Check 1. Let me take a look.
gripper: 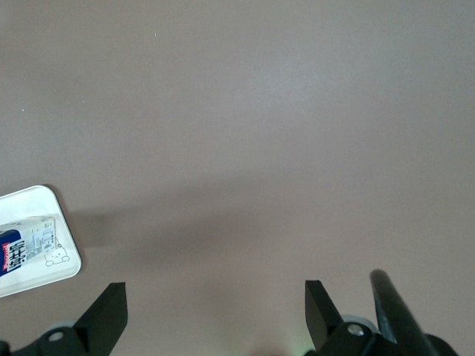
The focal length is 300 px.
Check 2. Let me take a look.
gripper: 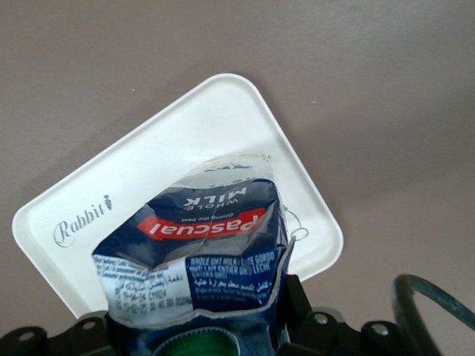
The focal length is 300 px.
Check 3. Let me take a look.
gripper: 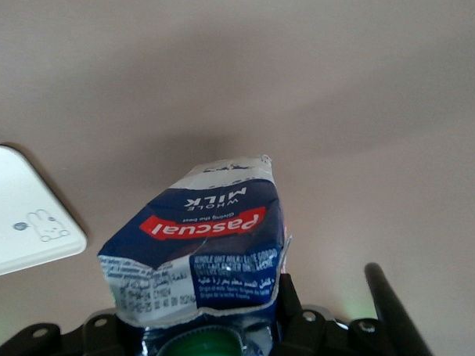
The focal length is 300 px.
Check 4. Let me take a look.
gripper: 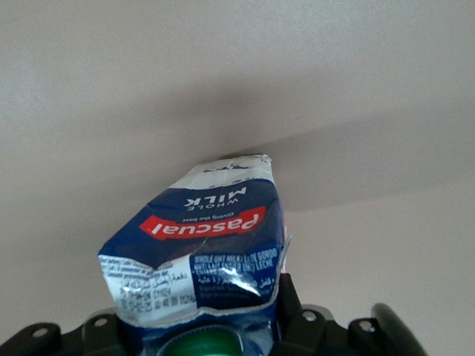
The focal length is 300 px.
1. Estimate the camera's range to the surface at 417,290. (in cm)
35.6
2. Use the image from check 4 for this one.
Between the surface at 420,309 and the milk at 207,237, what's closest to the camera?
milk at 207,237
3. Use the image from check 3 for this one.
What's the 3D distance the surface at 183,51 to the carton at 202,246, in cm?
31.5
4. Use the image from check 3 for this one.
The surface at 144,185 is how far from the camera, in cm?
46.7
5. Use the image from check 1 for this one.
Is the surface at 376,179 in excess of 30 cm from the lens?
Yes.
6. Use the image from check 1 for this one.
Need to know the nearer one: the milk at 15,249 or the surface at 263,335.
milk at 15,249
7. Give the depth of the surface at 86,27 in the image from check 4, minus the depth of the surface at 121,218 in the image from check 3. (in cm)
-22.5
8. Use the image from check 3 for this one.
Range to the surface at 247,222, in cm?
13.0
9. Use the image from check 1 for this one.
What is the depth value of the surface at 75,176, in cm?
65.2
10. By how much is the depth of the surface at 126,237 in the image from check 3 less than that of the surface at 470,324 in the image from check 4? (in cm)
24.5
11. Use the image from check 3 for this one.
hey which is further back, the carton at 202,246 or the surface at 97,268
surface at 97,268
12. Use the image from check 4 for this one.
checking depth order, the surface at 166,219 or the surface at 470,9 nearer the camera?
surface at 166,219
